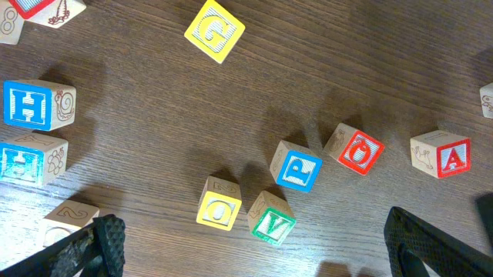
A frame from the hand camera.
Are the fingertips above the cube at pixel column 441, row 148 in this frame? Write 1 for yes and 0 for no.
0
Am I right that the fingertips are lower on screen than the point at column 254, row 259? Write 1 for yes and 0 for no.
0
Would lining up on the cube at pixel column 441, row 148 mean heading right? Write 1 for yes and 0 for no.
1
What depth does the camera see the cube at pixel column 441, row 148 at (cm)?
20.7
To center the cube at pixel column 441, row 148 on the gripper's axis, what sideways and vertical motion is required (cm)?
16.3 to the right, 2.6 down
